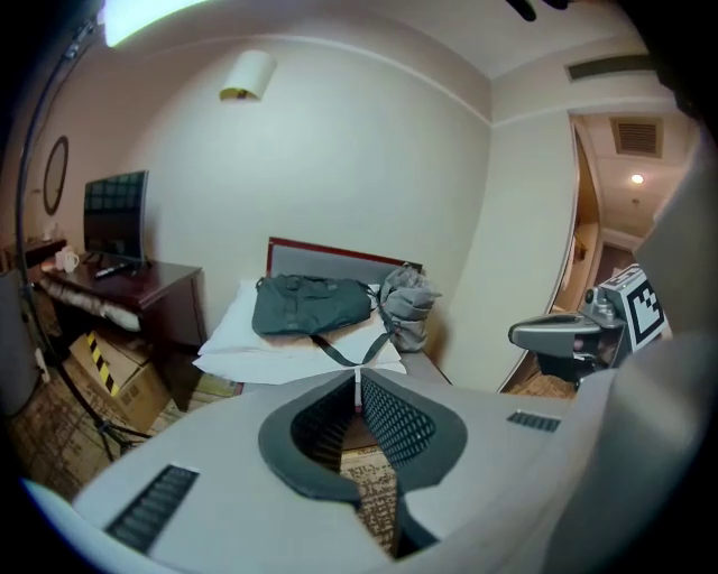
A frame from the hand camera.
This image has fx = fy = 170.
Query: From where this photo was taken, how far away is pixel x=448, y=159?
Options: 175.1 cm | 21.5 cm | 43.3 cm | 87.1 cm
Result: 87.1 cm
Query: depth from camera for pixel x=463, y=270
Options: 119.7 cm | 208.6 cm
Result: 119.7 cm
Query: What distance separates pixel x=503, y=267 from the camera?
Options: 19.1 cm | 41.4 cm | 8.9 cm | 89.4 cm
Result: 89.4 cm
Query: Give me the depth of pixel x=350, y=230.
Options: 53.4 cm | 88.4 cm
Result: 88.4 cm
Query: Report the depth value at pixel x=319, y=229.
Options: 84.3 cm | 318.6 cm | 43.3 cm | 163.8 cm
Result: 84.3 cm
